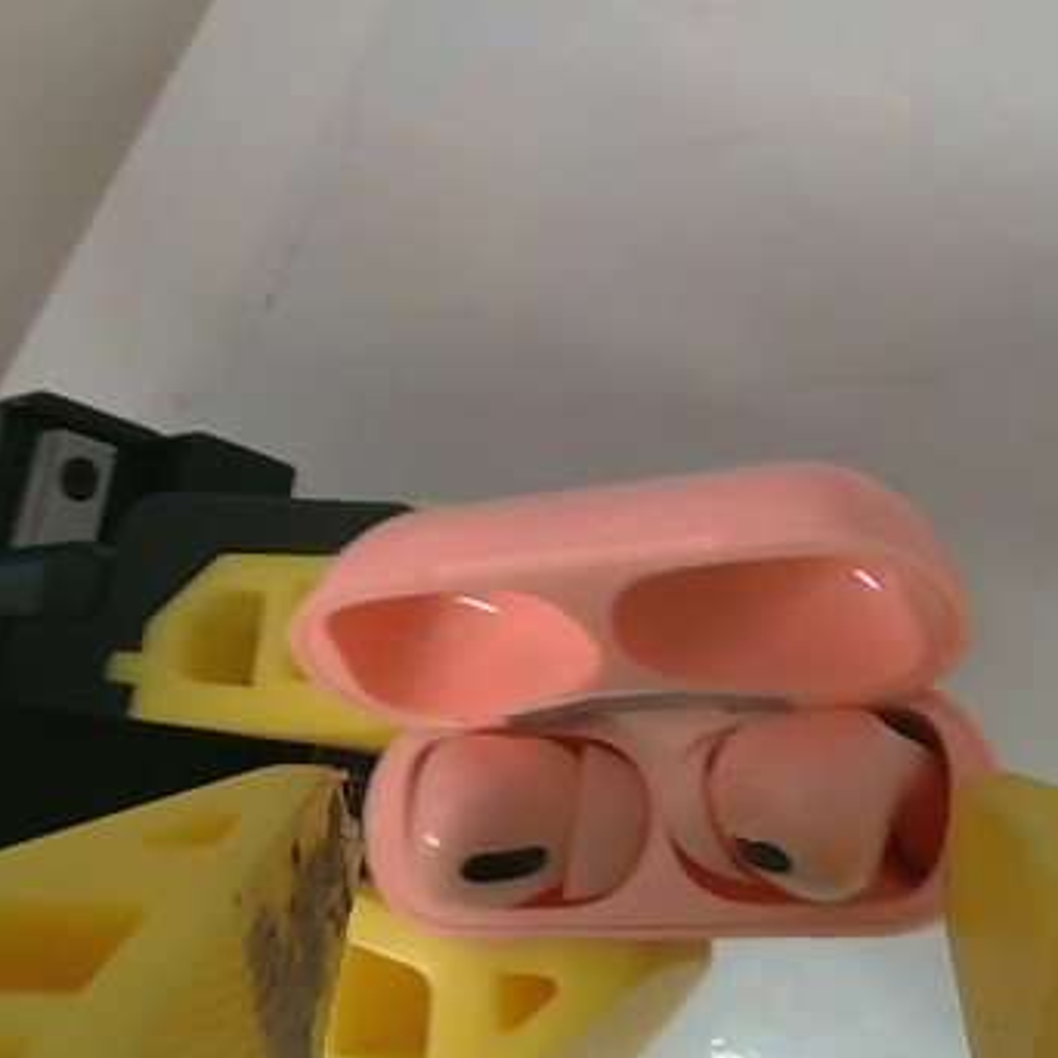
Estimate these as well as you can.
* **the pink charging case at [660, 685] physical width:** 0.051 m
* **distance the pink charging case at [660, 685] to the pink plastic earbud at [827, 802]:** 0.017 m
